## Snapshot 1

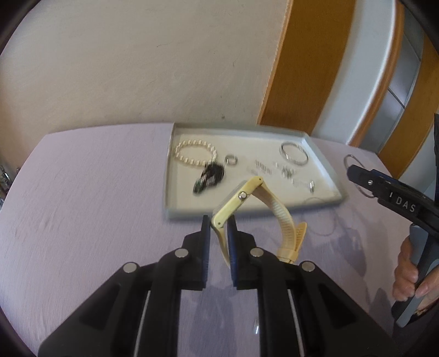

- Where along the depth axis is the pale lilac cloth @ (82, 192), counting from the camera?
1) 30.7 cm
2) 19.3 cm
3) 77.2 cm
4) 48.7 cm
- 2)
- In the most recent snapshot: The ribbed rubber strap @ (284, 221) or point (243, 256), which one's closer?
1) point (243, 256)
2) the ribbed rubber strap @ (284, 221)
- 1)
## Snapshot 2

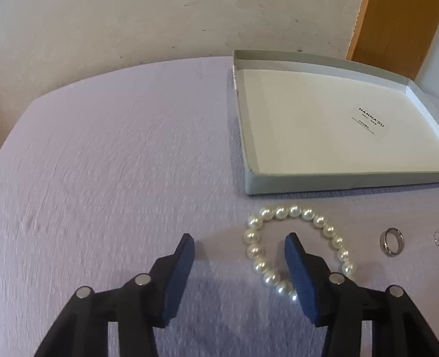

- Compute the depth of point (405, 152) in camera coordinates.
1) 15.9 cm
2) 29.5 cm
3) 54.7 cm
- 1)
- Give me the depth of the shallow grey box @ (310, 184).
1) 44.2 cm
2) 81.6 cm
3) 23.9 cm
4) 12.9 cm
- 4)
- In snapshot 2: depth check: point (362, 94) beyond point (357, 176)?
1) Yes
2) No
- 1)
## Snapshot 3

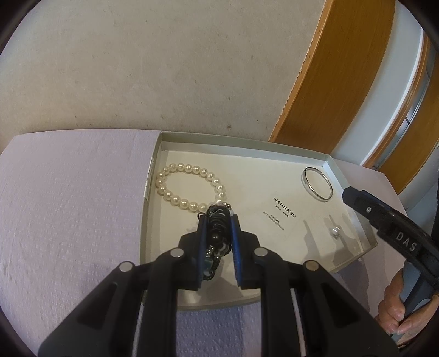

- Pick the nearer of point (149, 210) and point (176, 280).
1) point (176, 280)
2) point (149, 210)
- 1)
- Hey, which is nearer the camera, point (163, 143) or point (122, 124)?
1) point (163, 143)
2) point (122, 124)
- 1)
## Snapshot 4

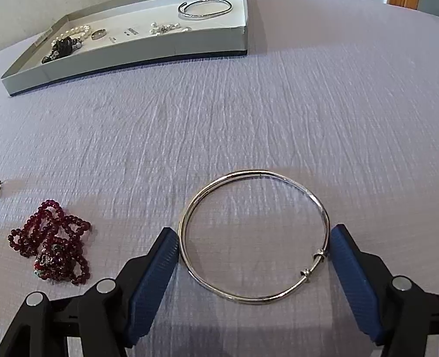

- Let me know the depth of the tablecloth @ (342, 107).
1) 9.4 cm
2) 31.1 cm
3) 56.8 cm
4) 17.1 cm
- 4)
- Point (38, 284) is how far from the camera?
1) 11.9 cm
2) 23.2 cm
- 1)
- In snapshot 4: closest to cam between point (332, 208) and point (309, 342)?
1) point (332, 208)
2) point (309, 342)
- 2)
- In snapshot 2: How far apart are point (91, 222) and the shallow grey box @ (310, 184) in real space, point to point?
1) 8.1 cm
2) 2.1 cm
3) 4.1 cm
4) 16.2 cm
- 4)
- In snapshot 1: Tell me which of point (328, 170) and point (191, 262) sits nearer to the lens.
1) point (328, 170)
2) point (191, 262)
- 2)
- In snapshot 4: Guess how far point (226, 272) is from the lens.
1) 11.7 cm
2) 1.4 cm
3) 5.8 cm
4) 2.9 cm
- 1)
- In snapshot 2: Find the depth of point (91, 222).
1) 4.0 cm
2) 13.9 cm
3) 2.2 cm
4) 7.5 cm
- 2)
